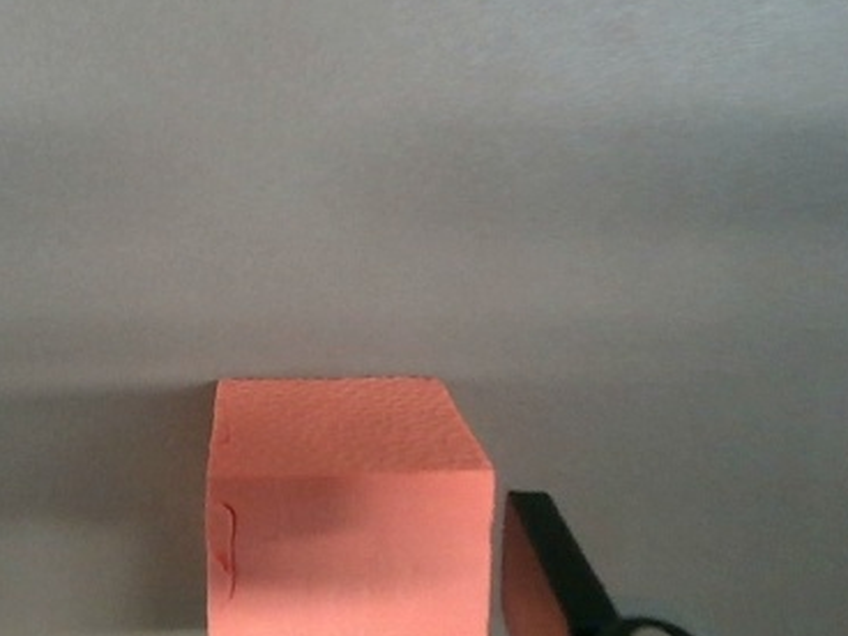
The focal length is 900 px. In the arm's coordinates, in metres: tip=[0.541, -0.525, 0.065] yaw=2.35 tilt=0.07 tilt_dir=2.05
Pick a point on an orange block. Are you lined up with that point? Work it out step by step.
Orange block: pixel (349, 551)
Where the gripper would land: (241, 510)
Gap right in the image ≈ 0.021 m
Gap up in the image ≈ -0.009 m
Image right, in the arm's axes = (cos(yaw), sin(yaw)) = (cos(2.35), sin(2.35)) = (-0.703, 0.711)
Image up, in the arm's axes = (-sin(yaw), cos(yaw)) = (-0.711, -0.703)
Move = gap right × image right + gap up × image up = 0.021 × (-0.703, 0.711) + (-0.009) × (-0.711, -0.703) = (-0.008, 0.021) m
Goal = tip + move = (0.541, -0.525) + (-0.008, 0.021) = (0.533, -0.504) m
Distance to move = √((-0.008)² + 0.021²) = 0.022 m
Lined up (within 0.02 m)? 0.022 ≥ 0.02, so no
